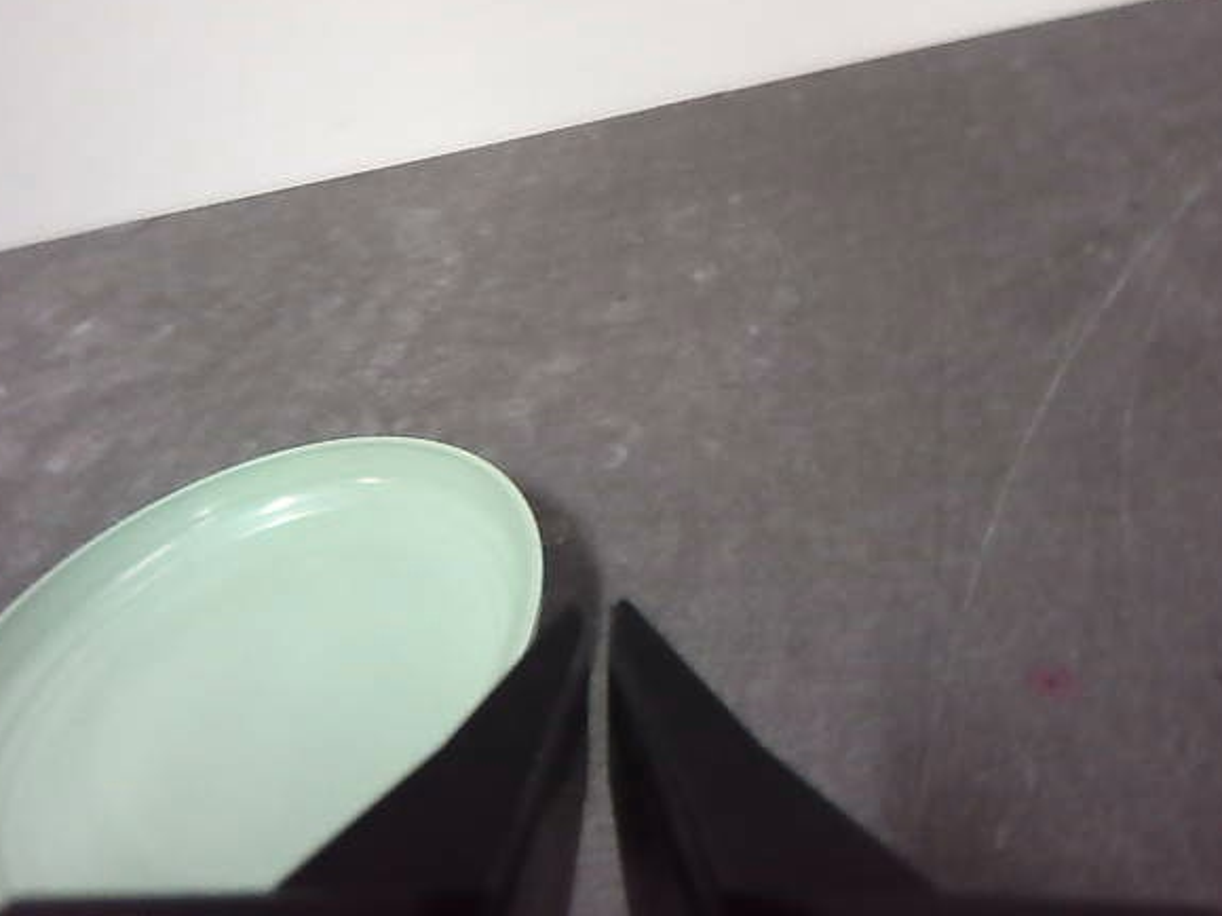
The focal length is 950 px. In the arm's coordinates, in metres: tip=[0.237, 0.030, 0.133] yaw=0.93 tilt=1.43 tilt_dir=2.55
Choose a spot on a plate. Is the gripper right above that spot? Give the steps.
Plate: at (218, 684)
Spot straight below the gripper: below the picture
Offset right in the picture ≈ -0.157 m
Offset up in the picture ≈ 0.127 m
Picture right, in the arm's axes = (cos(yaw), sin(yaw)) = (cos(0.93), sin(0.93)) = (0.598, 0.802)
Picture up, in the arm's axes = (-sin(yaw), cos(yaw)) = (-0.802, 0.598)
Move = offset right × picture right + offset up × picture up = -0.157 × (0.598, 0.802) + 0.127 × (-0.802, 0.598) = (-0.196, -0.050) m
Goal = tip + move = (0.237, 0.030) + (-0.196, -0.050) = (0.041, -0.020) m
Length of the move = √((-0.196)² + (-0.050)²) = 0.202 m
Lined up (within 0.02 m)? 0.202 ≥ 0.02, so no
